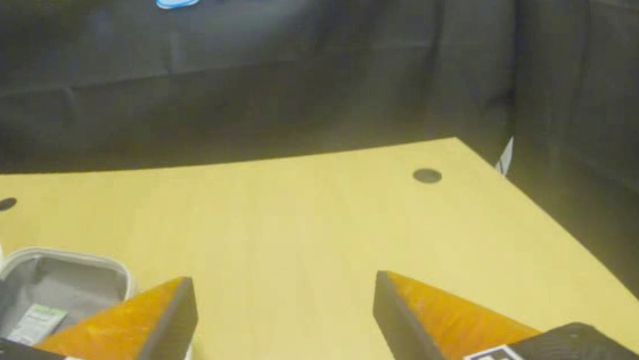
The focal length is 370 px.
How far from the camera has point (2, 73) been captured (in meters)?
0.62

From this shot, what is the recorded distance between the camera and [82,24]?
0.62 m

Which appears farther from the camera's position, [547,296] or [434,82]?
[434,82]

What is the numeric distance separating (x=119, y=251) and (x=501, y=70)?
89.7 centimetres

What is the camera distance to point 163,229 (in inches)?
20.18

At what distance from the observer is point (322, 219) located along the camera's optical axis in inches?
21.17

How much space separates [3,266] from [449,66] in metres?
0.94

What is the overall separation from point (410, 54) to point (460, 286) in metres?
0.59

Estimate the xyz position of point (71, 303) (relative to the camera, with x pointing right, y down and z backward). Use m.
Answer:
(-0.311, 0.200, -0.373)

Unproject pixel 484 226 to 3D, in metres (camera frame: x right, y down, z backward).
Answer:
(0.244, 0.084, -0.501)

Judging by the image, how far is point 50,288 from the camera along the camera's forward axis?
375 millimetres

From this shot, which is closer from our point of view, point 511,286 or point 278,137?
point 511,286

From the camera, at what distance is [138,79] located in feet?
2.31

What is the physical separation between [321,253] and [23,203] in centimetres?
58.0

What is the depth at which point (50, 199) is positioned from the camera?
0.56 meters

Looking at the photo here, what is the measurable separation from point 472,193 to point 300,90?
43.2cm

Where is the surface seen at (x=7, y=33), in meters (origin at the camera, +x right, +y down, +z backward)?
(-0.760, -0.373, -0.579)

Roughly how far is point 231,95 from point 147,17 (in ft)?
0.90

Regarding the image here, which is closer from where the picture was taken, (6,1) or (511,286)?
(511,286)

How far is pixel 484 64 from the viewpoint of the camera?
77.2 centimetres

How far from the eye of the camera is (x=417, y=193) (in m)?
0.59
